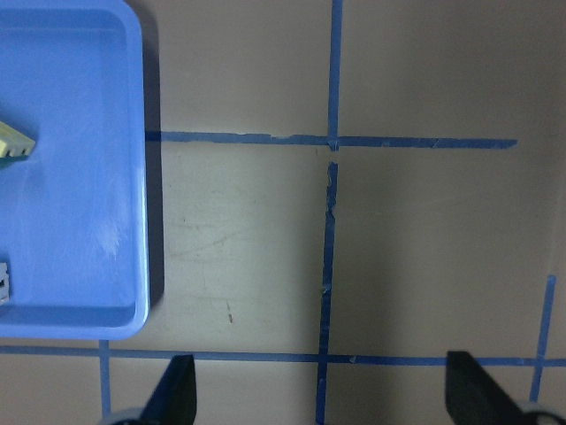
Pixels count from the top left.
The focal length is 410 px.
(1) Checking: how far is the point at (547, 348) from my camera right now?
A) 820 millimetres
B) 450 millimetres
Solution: B
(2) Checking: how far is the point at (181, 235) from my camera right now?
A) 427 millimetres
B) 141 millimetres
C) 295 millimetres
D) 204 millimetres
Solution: A
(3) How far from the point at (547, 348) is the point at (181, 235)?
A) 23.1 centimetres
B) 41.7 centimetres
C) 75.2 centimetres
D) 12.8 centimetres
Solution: B
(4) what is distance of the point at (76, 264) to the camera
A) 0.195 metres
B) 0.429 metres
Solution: B
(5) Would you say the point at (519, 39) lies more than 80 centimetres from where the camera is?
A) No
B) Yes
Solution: A
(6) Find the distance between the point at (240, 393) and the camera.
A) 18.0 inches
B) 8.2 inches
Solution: A
